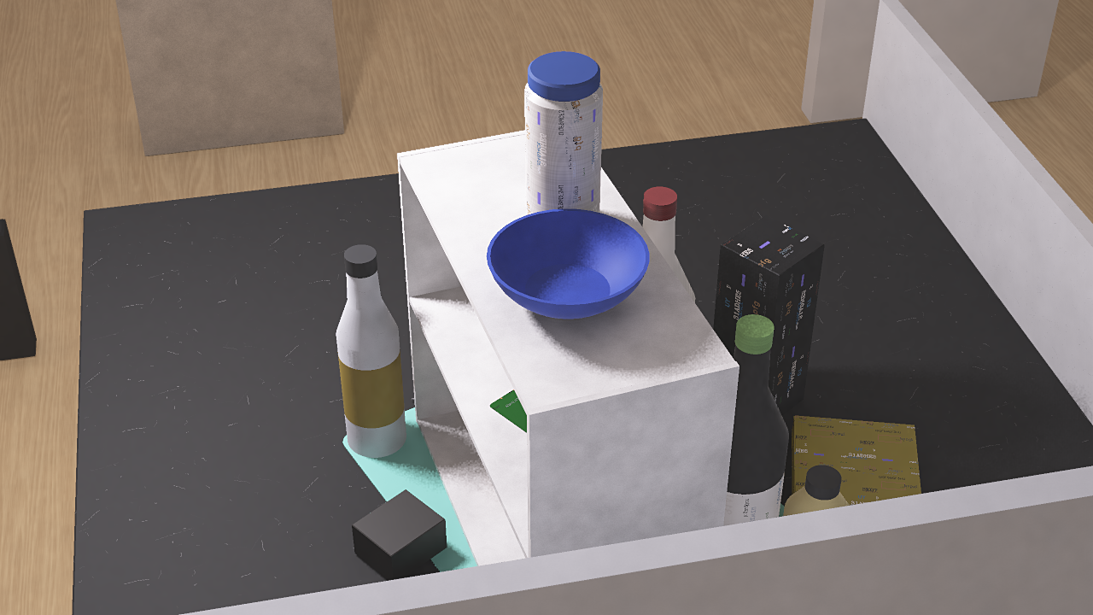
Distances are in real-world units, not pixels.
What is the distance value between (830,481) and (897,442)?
0.234 m

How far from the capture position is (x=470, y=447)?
1553 millimetres

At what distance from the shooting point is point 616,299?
117.2cm

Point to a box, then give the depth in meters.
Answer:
(774, 290), 1.472 meters

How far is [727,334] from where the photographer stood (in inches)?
61.03

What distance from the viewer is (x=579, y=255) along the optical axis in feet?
4.123

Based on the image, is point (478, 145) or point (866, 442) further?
point (866, 442)

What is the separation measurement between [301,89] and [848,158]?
1.430m

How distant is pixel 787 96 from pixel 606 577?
2.665 m

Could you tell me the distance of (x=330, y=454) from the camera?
1.555m

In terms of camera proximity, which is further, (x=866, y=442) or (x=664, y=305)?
(x=866, y=442)

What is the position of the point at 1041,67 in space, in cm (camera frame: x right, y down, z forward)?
(104.2, -50.6, 324.9)

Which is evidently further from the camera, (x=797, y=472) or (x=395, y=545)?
(x=797, y=472)

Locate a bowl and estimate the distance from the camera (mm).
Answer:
[568,262], 1256 mm

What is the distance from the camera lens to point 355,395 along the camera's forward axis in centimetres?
150.3

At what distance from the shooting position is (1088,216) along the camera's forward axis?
294.6 cm

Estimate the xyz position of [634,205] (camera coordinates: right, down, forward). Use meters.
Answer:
(0.109, -0.126, 1.907)

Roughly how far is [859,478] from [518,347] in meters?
0.471

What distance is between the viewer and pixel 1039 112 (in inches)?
127.94
